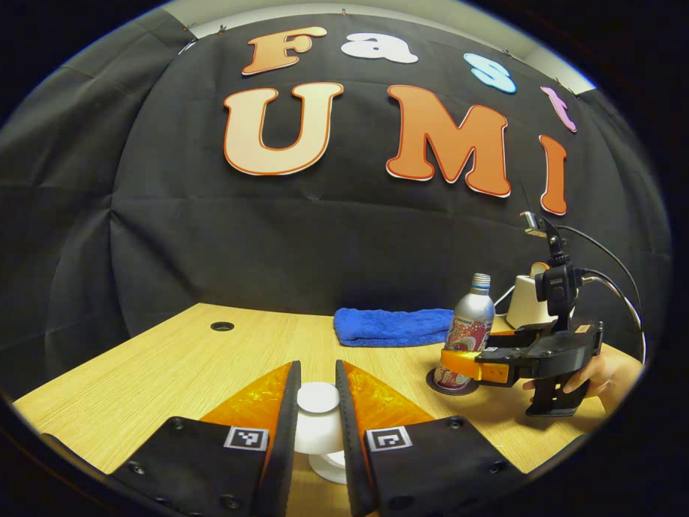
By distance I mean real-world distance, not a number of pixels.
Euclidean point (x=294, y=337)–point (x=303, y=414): 41.6 cm
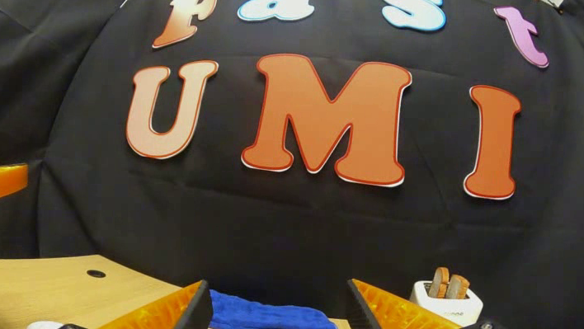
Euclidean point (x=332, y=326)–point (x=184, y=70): 68.0 cm
